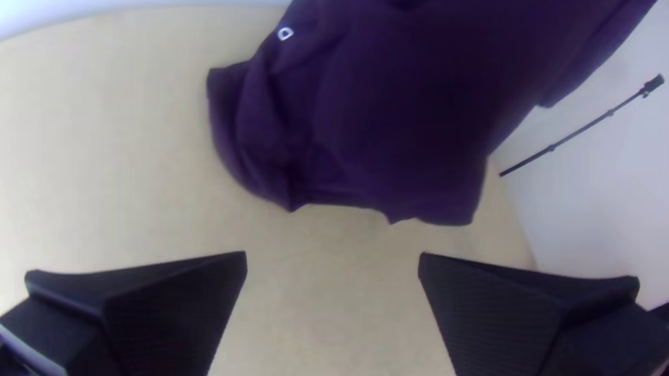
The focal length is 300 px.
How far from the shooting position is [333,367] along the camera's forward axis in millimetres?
243

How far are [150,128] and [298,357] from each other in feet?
0.836

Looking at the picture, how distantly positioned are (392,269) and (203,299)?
0.908 ft

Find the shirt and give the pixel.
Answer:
(387, 103)

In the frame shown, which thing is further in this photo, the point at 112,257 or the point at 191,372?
the point at 112,257

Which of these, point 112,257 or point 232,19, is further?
point 232,19

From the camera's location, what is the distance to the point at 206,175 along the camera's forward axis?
25.7cm

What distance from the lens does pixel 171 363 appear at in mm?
56

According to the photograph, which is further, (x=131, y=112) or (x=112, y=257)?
(x=131, y=112)

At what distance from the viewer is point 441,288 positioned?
9.2 cm

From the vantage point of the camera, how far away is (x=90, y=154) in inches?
7.88

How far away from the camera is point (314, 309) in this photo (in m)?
0.260

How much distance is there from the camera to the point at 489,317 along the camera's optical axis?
0.064 meters

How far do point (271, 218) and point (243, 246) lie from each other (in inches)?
1.59

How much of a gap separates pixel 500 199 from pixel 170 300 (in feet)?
1.970

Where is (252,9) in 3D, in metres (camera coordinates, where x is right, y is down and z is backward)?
(-0.127, -0.277, -0.386)

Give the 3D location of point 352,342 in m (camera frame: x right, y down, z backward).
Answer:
(0.018, 0.153, -0.263)

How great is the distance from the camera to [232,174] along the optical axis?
0.889ft
